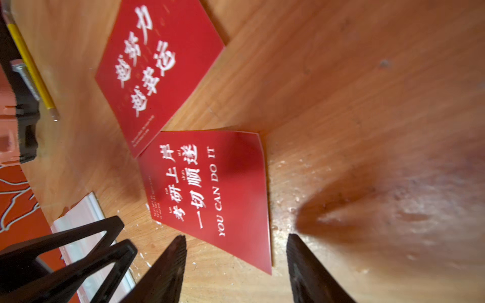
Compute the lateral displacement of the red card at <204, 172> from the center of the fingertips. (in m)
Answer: 0.026 metres to the left.
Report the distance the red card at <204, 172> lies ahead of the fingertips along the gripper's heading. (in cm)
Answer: About 4.5 centimetres.
